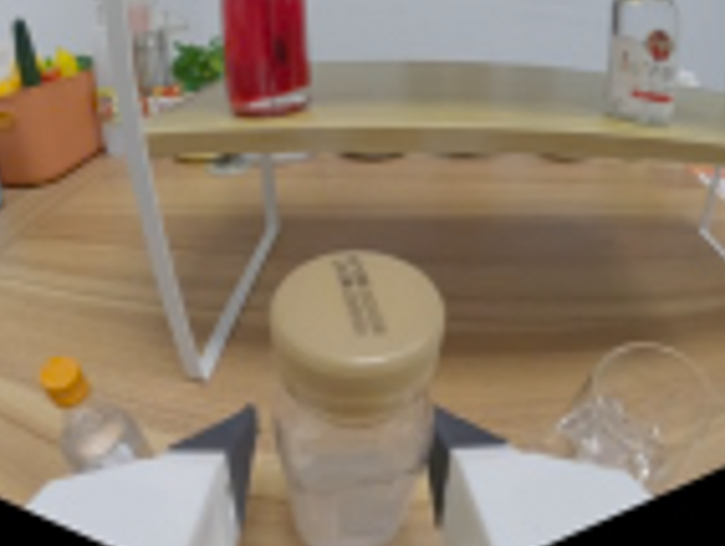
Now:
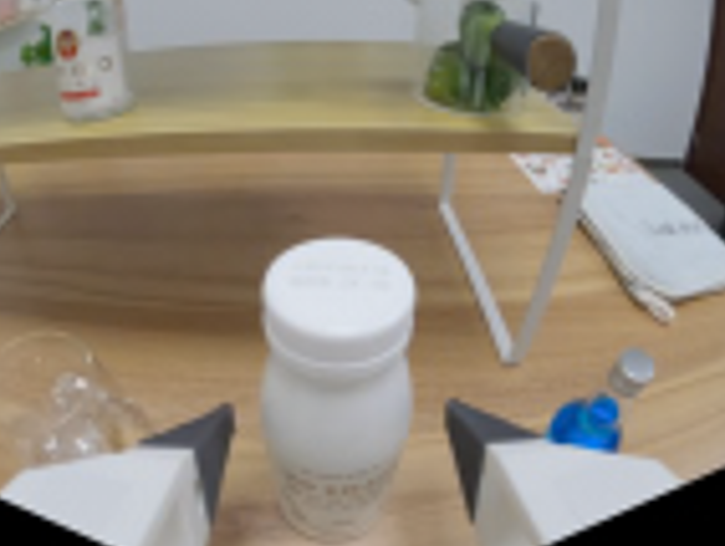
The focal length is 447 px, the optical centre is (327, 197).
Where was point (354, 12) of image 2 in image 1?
[484, 51]
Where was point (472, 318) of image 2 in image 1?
out of view
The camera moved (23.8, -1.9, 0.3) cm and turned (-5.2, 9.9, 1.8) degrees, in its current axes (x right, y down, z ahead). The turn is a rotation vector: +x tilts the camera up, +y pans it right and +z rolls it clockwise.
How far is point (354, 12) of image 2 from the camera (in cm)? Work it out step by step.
In image 1: (484, 51)
Lens distortion: too large to triangulate
Estimated depth ~ 186.4 cm
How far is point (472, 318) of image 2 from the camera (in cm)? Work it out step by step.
In image 1: out of view, so can't triangulate
Estimated depth ~ 29.8 cm
